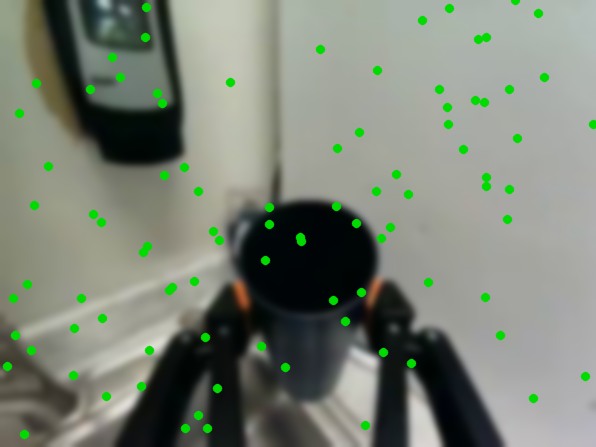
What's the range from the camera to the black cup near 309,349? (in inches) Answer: 4.5
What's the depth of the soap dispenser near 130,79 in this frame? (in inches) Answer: 8.7
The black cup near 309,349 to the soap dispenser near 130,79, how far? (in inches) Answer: 11.9
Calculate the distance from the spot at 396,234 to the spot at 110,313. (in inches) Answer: 18.4
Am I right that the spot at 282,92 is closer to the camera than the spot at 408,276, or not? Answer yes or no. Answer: No.
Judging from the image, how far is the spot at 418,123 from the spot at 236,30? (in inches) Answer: 12.6
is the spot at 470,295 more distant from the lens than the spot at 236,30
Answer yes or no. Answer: No.
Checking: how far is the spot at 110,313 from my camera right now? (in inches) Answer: 14.3
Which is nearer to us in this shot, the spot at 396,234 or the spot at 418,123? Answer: spot at 418,123
